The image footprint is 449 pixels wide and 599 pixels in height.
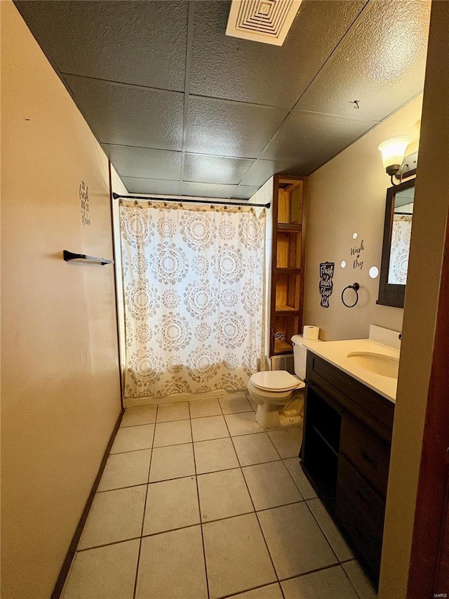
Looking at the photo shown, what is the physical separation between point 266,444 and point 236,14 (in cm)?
247

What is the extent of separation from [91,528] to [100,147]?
247cm

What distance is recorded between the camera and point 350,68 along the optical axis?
3.70 ft

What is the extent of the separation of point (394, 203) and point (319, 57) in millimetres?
886

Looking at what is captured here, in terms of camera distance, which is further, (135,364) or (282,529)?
(135,364)

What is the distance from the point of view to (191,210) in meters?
2.27

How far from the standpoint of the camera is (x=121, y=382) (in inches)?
90.2

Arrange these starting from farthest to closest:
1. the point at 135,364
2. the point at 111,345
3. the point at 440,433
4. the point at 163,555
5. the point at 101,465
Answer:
the point at 135,364 > the point at 111,345 > the point at 101,465 > the point at 163,555 > the point at 440,433

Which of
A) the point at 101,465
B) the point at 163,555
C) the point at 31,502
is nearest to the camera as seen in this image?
the point at 31,502

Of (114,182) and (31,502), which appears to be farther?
(114,182)

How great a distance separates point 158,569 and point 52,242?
5.19 ft

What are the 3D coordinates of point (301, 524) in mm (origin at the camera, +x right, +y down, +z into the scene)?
(428, 1250, 1314)

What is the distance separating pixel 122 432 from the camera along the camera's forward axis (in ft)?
6.71

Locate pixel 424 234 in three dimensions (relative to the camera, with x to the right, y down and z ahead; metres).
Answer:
(0.51, -0.17, 0.60)

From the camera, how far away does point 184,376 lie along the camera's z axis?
247 centimetres

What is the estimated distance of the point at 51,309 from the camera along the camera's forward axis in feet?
3.35

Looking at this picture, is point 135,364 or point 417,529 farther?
point 135,364

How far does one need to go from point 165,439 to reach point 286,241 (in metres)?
2.36

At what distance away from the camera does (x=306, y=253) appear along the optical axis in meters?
2.43

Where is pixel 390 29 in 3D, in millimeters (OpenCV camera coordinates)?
(674, -1094, 958)

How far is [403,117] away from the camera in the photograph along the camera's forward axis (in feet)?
4.53

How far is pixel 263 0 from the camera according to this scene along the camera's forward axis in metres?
0.83

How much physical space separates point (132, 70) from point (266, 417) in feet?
8.15
